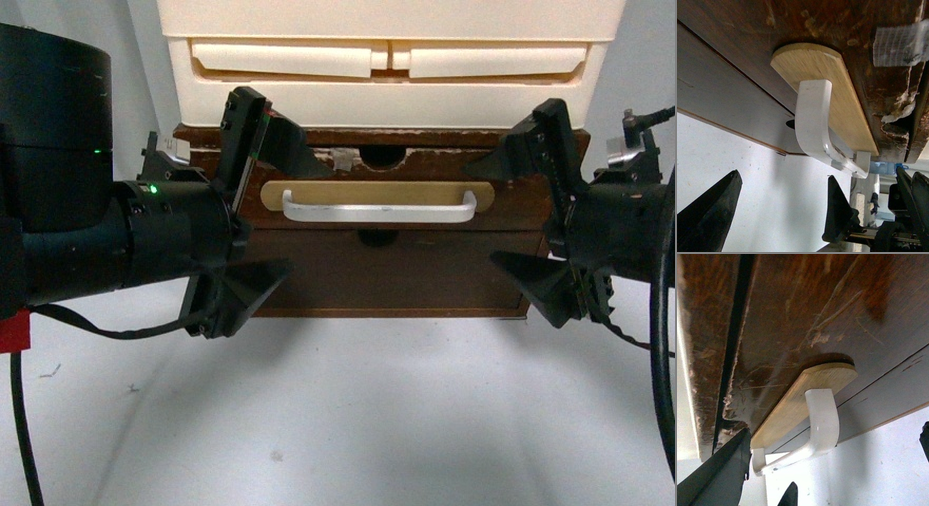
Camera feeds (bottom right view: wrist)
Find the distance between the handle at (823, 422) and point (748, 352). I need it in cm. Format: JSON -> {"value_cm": 4.5}
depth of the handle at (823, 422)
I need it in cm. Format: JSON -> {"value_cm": 9.3}
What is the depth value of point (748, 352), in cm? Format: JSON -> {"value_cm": 7.1}
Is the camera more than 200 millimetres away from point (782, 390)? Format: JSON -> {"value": false}
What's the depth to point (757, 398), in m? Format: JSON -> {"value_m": 0.107}
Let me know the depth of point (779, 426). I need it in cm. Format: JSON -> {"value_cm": 16.0}
